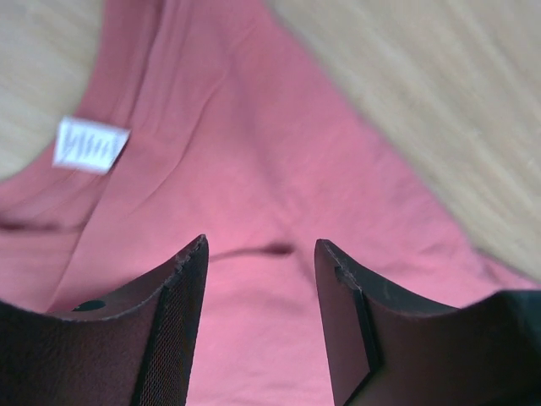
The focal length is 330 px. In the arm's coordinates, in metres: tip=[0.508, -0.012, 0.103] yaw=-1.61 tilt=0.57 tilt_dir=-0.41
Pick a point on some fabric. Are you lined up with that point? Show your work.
Fabric: pixel (247, 152)
Going straight down, the gripper lands at: (236, 190)
Gap right in the image ≈ 0.008 m
Gap up in the image ≈ 0.025 m
Image right, in the arm's axes = (cos(yaw), sin(yaw)) = (cos(-1.61), sin(-1.61)) = (-0.039, -0.999)
Image up, in the arm's axes = (-sin(yaw), cos(yaw)) = (0.999, -0.039)
Move = gap right × image right + gap up × image up = 0.008 × (-0.039, -0.999) + 0.025 × (0.999, -0.039) = (0.025, -0.009) m
Target = tip + move = (0.508, -0.012) + (0.025, -0.009) = (0.533, -0.021) m
Length of the move = √(0.025² + (-0.009)²) = 0.027 m
Lined up (within 0.02 m)? 0.027 ≥ 0.02, so no
